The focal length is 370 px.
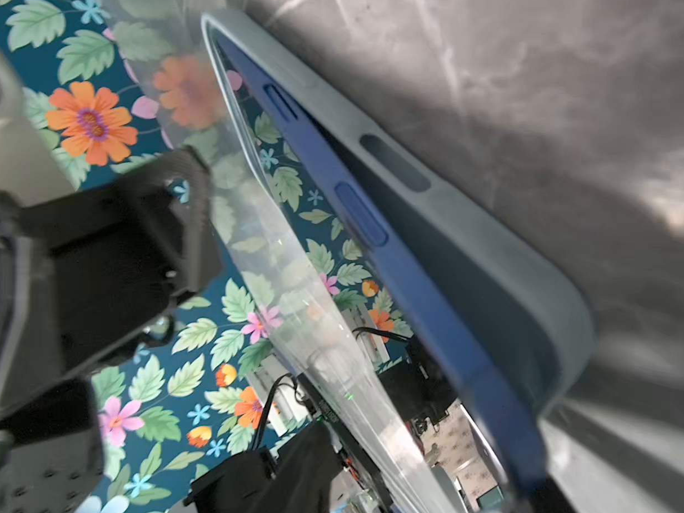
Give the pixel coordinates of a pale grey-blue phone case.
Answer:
(487, 259)

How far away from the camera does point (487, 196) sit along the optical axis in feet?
0.233

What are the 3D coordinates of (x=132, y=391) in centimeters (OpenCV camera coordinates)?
(-33.6, 20.6, 71.1)

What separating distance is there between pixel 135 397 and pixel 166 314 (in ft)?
1.929

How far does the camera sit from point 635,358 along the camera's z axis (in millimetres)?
59

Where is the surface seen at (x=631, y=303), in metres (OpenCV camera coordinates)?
(0.048, 0.007, 0.055)

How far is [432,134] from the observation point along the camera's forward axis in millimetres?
76

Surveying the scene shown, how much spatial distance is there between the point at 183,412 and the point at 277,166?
718mm

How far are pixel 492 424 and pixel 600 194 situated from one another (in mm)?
38

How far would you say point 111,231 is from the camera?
0.206m

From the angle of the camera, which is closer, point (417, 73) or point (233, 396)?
point (417, 73)

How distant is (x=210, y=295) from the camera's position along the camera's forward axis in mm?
726

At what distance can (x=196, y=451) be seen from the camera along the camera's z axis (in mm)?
781

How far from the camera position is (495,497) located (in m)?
0.069

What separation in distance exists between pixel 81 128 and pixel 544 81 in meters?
0.712

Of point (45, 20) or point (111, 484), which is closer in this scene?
point (45, 20)

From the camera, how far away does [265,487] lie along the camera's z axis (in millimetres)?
81
